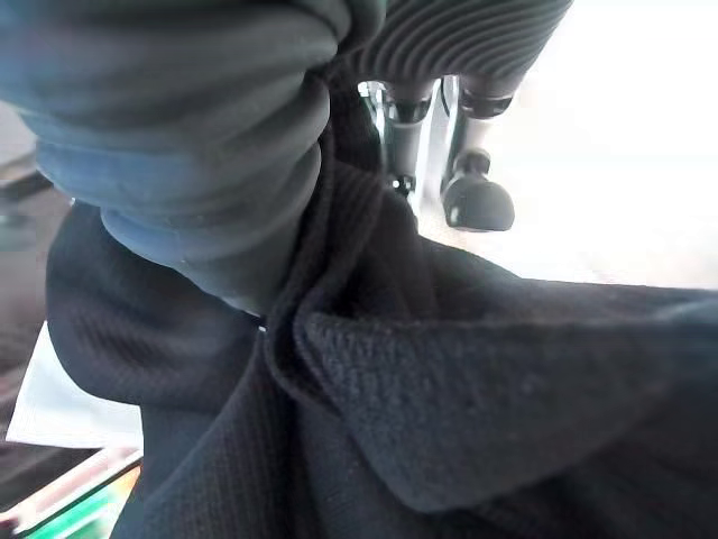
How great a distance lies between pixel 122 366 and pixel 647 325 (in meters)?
0.095

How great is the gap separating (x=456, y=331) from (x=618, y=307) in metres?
0.028

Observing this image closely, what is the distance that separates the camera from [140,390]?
7.9 cm

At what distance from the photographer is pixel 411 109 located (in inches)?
4.50

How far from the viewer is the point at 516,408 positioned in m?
0.039

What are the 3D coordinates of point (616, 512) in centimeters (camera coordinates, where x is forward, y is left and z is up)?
(3.9, -3.0, -2.5)

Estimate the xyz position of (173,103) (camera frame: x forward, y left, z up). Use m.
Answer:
(0.038, 0.018, 0.020)

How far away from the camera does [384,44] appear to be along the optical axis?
7.2 cm

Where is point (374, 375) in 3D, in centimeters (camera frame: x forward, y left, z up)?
(4.4, -0.4, -1.1)

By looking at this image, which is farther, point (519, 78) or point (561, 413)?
point (519, 78)

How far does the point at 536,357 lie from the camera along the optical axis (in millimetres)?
41

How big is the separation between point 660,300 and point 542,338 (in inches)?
0.96

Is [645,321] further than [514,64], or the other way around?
[514,64]

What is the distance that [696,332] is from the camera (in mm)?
39

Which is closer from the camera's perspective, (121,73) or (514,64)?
(121,73)

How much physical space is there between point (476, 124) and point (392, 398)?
0.110m

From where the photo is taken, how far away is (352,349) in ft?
0.151

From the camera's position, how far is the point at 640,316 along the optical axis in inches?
1.82

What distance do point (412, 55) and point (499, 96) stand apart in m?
0.038

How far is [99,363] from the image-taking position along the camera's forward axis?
0.267ft
